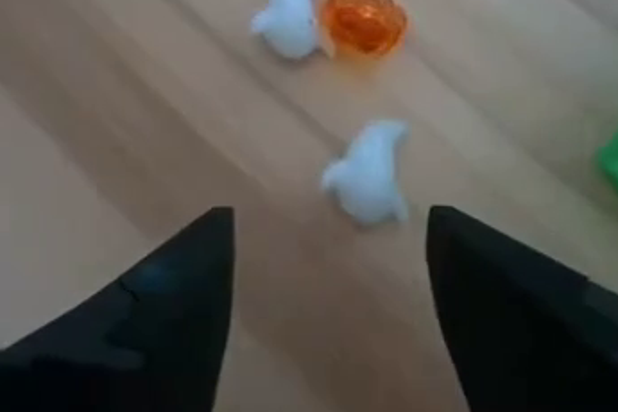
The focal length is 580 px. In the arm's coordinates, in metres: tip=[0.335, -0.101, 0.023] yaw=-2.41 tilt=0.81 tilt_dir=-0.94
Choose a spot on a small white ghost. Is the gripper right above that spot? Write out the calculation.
Small white ghost: pixel (359, 178)
Where the gripper would land: (303, 267)
Gap right in the image ≈ 0.013 m
Gap up in the image ≈ 0.021 m
Image right, in the arm's axes = (cos(yaw), sin(yaw)) = (cos(-2.41), sin(-2.41)) = (-0.744, -0.668)
Image up, in the arm's axes = (-sin(yaw), cos(yaw)) = (0.668, -0.744)
Move = gap right · image right + gap up · image up = 0.013 · (-0.744, -0.668) + 0.021 · (0.668, -0.744) = (0.004, -0.024) m
Goal = tip + move = (0.335, -0.101) + (0.004, -0.024) = (0.339, -0.125) m
Length of the move = √(0.004² + (-0.024)²) = 0.024 m
Lined up (within 0.02 m)? 0.024 ≥ 0.02, so no
